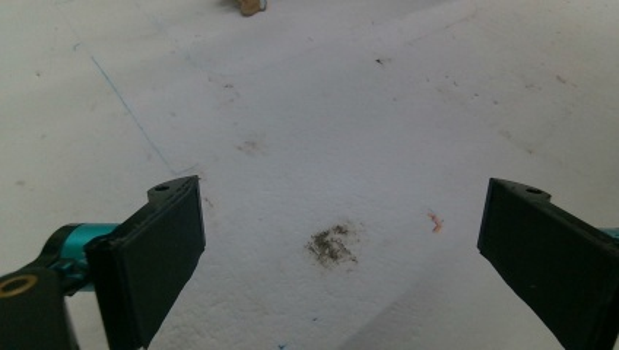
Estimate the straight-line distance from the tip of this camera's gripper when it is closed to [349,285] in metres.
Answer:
0.051

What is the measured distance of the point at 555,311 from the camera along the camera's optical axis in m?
0.071

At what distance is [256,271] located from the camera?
0.463 feet

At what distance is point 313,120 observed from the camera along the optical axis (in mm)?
201

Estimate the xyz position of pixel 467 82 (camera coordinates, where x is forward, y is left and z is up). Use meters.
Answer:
(0.241, -0.121, 0.071)

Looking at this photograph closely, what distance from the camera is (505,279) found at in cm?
8.9

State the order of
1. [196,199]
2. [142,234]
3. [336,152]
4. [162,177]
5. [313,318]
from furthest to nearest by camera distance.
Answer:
1. [336,152]
2. [162,177]
3. [313,318]
4. [196,199]
5. [142,234]

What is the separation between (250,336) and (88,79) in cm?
19.4

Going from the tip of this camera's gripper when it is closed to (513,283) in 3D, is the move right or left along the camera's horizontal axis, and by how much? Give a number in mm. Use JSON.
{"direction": "right", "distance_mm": 46}

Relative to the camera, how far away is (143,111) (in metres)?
0.193

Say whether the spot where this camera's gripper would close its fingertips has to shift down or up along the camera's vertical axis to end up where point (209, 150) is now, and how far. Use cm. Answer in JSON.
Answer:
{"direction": "up", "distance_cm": 2.1}

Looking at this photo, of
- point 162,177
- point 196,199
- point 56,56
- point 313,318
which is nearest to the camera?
point 196,199

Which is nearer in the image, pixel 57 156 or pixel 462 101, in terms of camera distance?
pixel 57 156

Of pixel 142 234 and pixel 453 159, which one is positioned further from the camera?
pixel 453 159

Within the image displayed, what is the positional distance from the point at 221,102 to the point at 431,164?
0.136 metres

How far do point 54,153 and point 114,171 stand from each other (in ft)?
0.119

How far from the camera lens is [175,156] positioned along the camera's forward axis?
0.175 meters

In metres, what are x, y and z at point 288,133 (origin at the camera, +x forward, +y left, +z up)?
(0.193, 0.013, 0.025)

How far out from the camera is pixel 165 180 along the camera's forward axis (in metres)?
0.166

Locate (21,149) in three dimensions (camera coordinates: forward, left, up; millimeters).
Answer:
(170, 156, 14)

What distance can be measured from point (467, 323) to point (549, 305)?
72 mm

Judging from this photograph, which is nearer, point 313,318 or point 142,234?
point 142,234

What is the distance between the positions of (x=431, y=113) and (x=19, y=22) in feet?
1.016

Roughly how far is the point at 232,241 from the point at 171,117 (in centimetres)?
9.3

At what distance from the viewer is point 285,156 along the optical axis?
0.182 metres

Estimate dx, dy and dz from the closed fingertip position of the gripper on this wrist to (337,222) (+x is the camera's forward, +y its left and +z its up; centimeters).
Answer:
(4.6, -0.5, -1.6)

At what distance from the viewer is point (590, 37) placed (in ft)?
0.997
